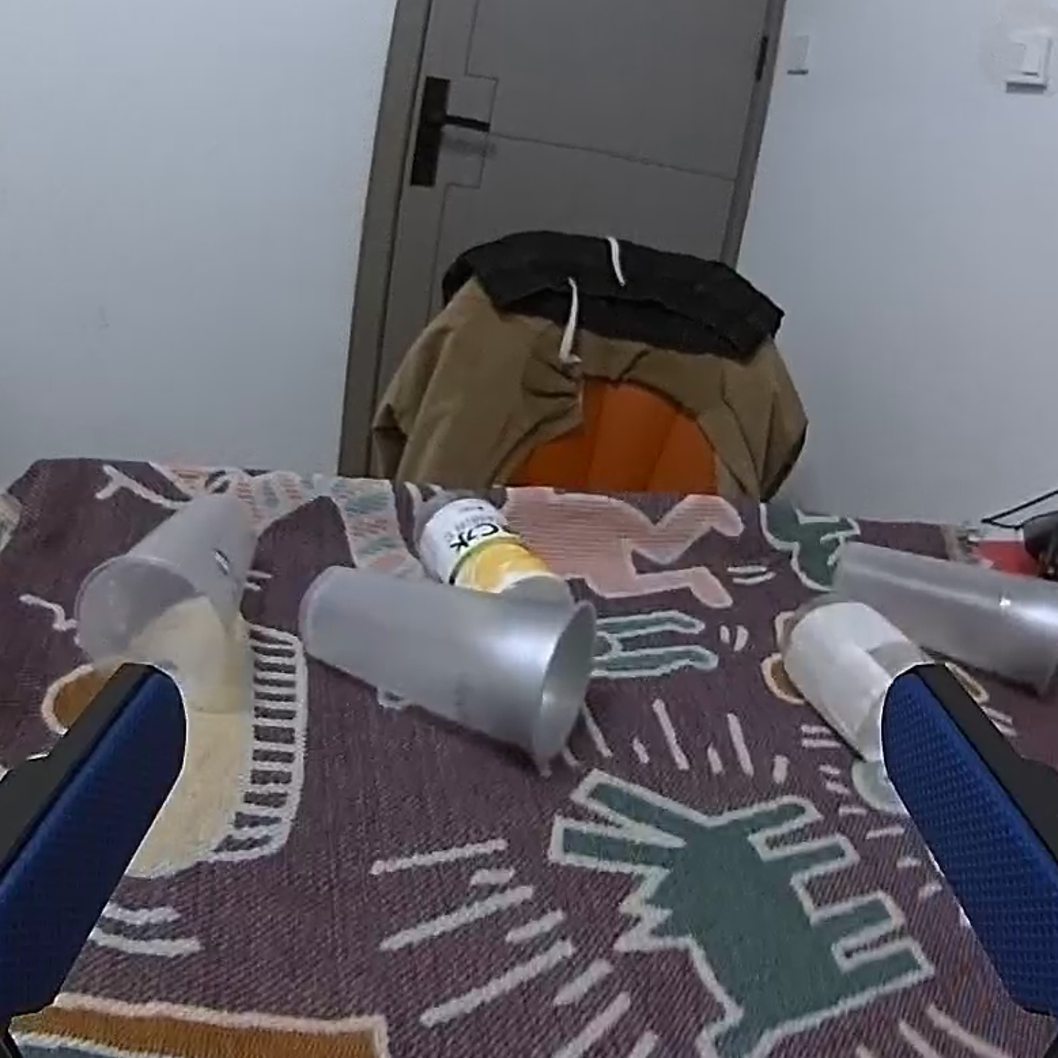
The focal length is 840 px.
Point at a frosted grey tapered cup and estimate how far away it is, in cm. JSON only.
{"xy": [502, 667], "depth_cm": 38.8}
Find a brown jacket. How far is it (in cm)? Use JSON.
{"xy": [479, 390], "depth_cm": 117.2}
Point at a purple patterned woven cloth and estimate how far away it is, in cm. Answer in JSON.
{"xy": [396, 986], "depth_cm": 26.7}
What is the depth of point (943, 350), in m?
1.275
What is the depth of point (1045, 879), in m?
0.064
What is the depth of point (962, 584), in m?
0.548
